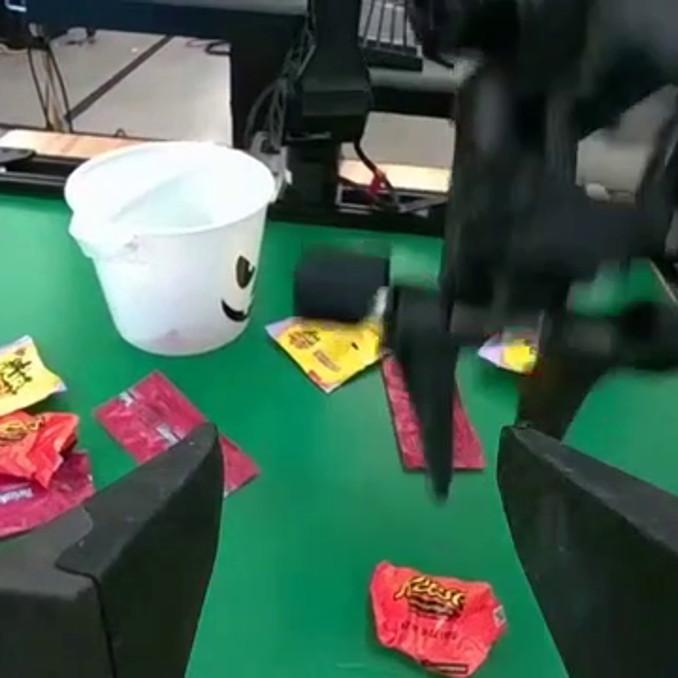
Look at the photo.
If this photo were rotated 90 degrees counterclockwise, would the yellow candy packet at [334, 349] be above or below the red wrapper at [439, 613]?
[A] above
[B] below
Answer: B
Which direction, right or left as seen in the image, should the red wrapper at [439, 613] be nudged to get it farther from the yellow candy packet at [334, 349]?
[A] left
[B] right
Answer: B
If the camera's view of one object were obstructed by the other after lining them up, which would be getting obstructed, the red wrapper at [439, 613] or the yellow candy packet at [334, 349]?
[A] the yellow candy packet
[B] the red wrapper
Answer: A
